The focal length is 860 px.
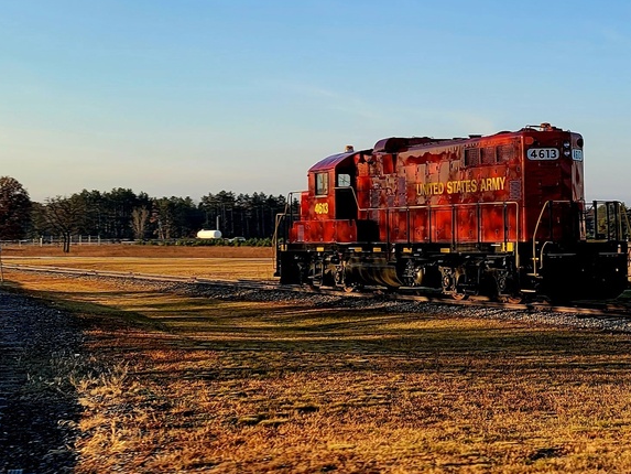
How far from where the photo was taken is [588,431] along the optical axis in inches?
314

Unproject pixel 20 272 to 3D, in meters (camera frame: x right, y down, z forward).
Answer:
(-17.26, 2.09, 49.86)

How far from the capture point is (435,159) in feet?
77.0

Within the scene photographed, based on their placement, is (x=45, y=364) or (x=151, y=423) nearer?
(x=151, y=423)

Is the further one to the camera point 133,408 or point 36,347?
point 36,347

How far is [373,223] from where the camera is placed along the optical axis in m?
26.0

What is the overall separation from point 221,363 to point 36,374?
264 cm

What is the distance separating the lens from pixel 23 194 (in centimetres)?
3924

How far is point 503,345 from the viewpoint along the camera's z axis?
49.4ft

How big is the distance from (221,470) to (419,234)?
1800 cm

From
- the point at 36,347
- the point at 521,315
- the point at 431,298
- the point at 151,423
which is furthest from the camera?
the point at 431,298

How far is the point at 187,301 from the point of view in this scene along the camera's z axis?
27683mm

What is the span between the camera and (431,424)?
8.37 metres

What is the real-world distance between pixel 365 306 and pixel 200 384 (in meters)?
12.4

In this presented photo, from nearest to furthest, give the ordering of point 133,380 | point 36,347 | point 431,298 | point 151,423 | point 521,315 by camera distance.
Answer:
1. point 151,423
2. point 133,380
3. point 36,347
4. point 521,315
5. point 431,298

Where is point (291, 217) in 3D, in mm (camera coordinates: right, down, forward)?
(-847, -666, 30025)

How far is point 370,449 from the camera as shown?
23.7ft

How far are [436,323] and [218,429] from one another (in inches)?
441

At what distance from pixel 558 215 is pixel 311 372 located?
11161 mm

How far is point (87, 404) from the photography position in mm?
9551

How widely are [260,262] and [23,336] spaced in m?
43.2

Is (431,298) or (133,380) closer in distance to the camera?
(133,380)

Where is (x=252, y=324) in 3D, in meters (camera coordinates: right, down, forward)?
(-1.46, 2.03, 19.94)
